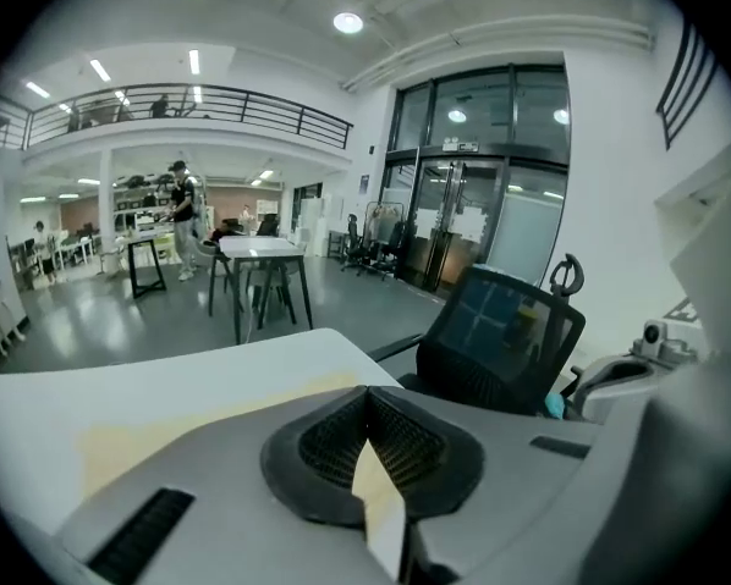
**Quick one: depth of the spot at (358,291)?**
It's about 299.8 centimeters away.

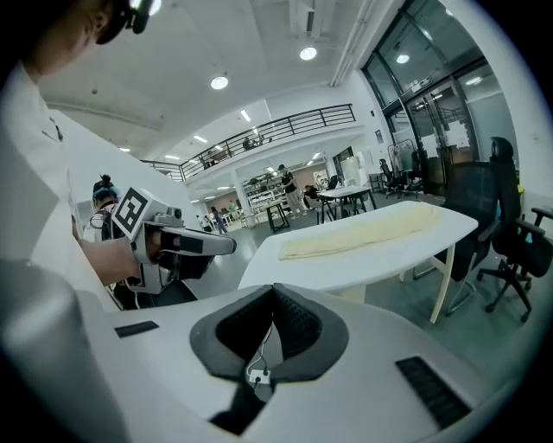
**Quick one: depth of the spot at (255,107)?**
It's about 532.6 centimeters away.

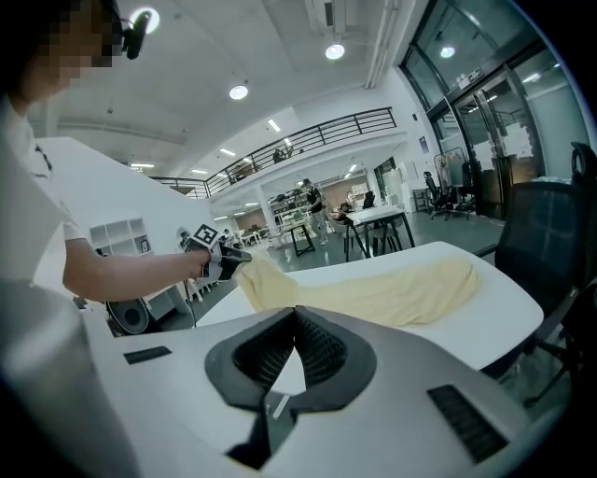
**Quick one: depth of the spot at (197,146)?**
It's about 512.8 centimeters away.

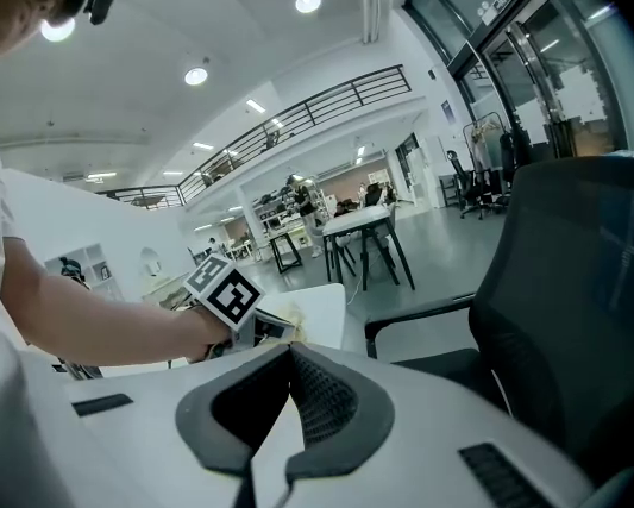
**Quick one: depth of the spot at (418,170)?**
It's about 455.1 centimeters away.

